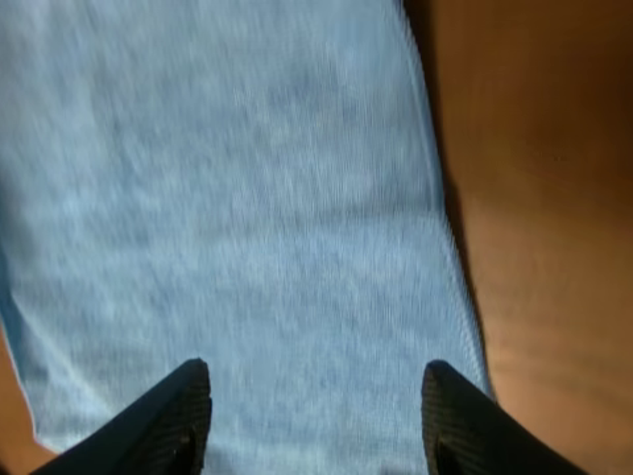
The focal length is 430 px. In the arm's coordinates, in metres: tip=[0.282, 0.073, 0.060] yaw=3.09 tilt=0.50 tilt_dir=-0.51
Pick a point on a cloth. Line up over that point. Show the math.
Cloth: at (186, 139)
Going straight down, the gripper lands at: (399, 292)
Gap right in the picture ≈ -0.101 m
Gap up in the picture ≈ 0.055 m
Picture right, in the arm's axes = (cos(yaw), sin(yaw)) = (cos(3.09), sin(3.09)) = (-0.999, 0.052)
Picture up, in the arm's axes = (-sin(yaw), cos(yaw)) = (-0.052, -0.999)
Move = gap right × picture right + gap up × picture up = -0.101 × (-0.999, 0.052) + 0.055 × (-0.052, -0.999) = (0.098, -0.060) m
Target = tip + move = (0.282, 0.073) + (0.098, -0.060) = (0.380, 0.013) m
Distance to move = √(0.098² + (-0.060)²) = 0.115 m
Lined up already (within 0.02 m)? 0.115 ≥ 0.02, so no
